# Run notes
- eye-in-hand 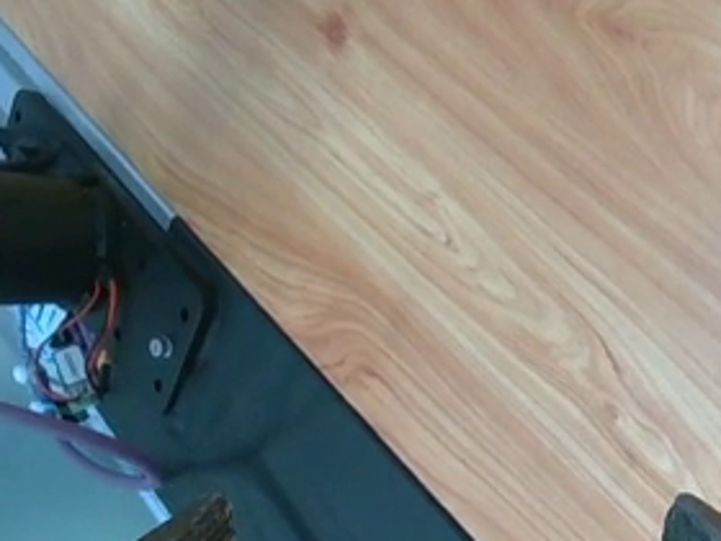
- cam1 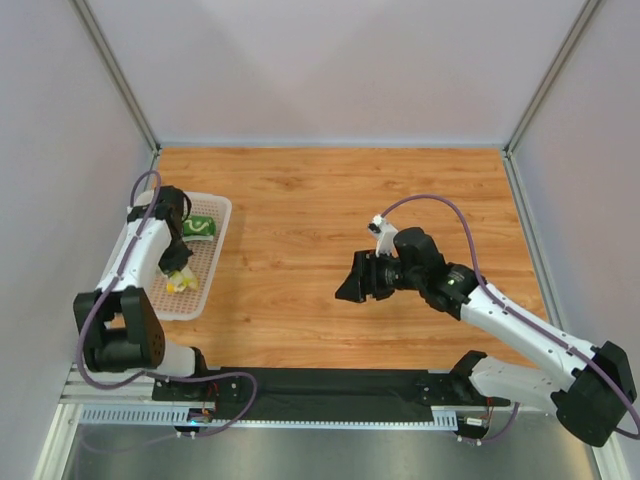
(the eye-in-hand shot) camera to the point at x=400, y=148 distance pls 15 in.
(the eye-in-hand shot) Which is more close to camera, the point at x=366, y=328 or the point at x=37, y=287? The point at x=366, y=328.
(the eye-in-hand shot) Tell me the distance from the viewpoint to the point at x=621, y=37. 12 in.
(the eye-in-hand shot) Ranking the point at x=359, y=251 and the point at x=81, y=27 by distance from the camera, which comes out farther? The point at x=81, y=27.
